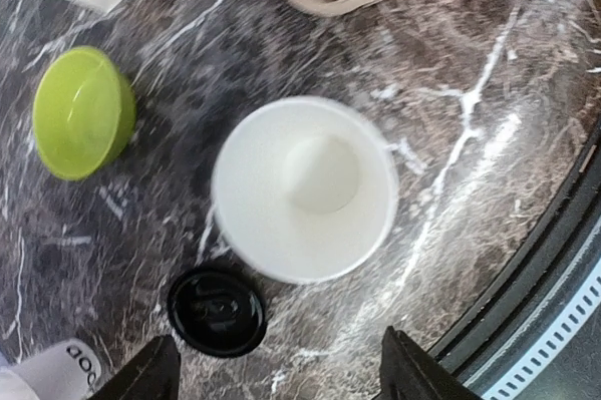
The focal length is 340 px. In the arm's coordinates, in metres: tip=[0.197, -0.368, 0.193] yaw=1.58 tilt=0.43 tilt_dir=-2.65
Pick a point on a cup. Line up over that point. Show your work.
Cup: pixel (305, 189)
Going straight down, the gripper lands at: (308, 276)
Gap right in the picture ≈ -0.002 m
Gap up in the picture ≈ 0.042 m
Picture right, in the arm's axes = (cos(yaw), sin(yaw)) = (cos(1.58), sin(1.58)) = (-0.009, 1.000)
Picture up, in the arm's axes = (-sin(yaw), cos(yaw)) = (-1.000, -0.009)
Move = gap right × picture right + gap up × picture up = -0.002 × (-0.009, 1.000) + 0.042 × (-1.000, -0.009) = (-0.042, -0.002) m
Target = tip + move = (0.197, -0.368) + (-0.042, -0.002) = (0.155, -0.370) m
Distance to move = √((-0.042)² + (-0.002)²) = 0.042 m
Already lined up (within 0.02 m)? 0.042 ≥ 0.02, so no
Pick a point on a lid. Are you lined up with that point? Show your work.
Lid: pixel (217, 310)
Going straight down, the gripper lands at: (308, 276)
Gap right in the picture ≈ -0.094 m
Gap up in the picture ≈ -0.077 m
Picture right, in the arm's axes = (cos(yaw), sin(yaw)) = (cos(1.58), sin(1.58)) = (-0.009, 1.000)
Picture up, in the arm's axes = (-sin(yaw), cos(yaw)) = (-1.000, -0.009)
Move = gap right × picture right + gap up × picture up = -0.094 × (-0.009, 1.000) + (-0.077) × (-1.000, -0.009) = (0.078, -0.093) m
Target = tip + move = (0.197, -0.368) + (0.078, -0.093) = (0.275, -0.461) m
Distance to move = √(0.078² + (-0.093)²) = 0.121 m
Lined up (within 0.02 m)? 0.121 ≥ 0.02, so no
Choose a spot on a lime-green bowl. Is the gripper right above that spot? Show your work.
Lime-green bowl: pixel (81, 111)
Going straight down, the gripper lands at: (308, 276)
Gap right in the picture ≈ -0.228 m
Gap up in the picture ≈ 0.107 m
Picture right, in the arm's axes = (cos(yaw), sin(yaw)) = (cos(1.58), sin(1.58)) = (-0.009, 1.000)
Picture up, in the arm's axes = (-sin(yaw), cos(yaw)) = (-1.000, -0.009)
Move = gap right × picture right + gap up × picture up = -0.228 × (-0.009, 1.000) + 0.107 × (-1.000, -0.009) = (-0.105, -0.229) m
Target = tip + move = (0.197, -0.368) + (-0.105, -0.229) = (0.092, -0.597) m
Distance to move = √((-0.105)² + (-0.229)²) = 0.252 m
Lined up (within 0.02 m)? 0.252 ≥ 0.02, so no
